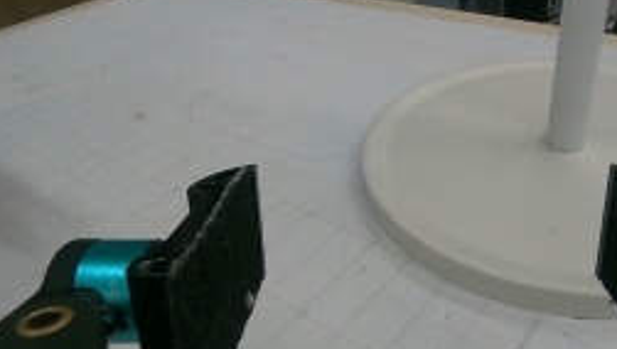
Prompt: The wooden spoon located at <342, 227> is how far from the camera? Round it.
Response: This photo doesn't show any wooden spoon.

Prompt: Does the photo show a white stand?
Response: yes

